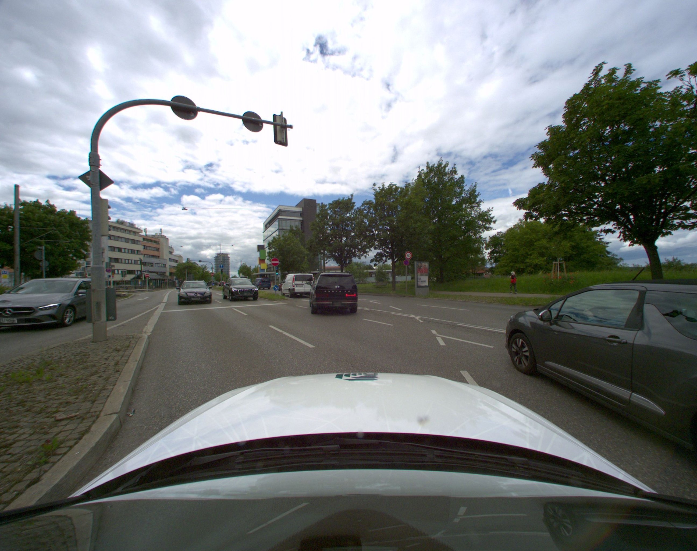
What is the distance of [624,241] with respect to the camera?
11446mm

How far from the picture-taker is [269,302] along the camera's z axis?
54.1 feet

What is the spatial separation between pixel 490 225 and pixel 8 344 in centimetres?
3031

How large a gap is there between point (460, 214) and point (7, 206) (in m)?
44.0

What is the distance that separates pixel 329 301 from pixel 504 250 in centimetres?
5309

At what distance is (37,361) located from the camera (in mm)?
4249

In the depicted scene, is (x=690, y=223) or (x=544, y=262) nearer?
(x=690, y=223)

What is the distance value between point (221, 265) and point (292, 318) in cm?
3837

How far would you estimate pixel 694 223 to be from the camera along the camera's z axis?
9.25m

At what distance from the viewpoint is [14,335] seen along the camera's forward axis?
22.9ft

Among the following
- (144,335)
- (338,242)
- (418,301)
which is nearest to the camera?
(144,335)

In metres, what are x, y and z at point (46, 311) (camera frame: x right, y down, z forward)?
(-9.36, 1.13, 7.94)

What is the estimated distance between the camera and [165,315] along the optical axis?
36.2 feet

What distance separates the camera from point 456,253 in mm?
28929

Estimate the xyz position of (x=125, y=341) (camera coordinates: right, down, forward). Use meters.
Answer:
(-4.94, 1.44, 5.64)

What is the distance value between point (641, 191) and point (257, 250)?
267ft

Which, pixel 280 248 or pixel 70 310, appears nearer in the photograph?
pixel 70 310

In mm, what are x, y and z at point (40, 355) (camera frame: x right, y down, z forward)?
(-5668, 1446, 4724)

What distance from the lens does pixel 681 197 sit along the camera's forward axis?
10.2 meters

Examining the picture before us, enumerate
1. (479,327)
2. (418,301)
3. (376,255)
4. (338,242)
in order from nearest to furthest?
(479,327) < (418,301) < (376,255) < (338,242)

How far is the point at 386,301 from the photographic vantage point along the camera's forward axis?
1603cm

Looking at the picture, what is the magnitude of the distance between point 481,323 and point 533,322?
492 centimetres
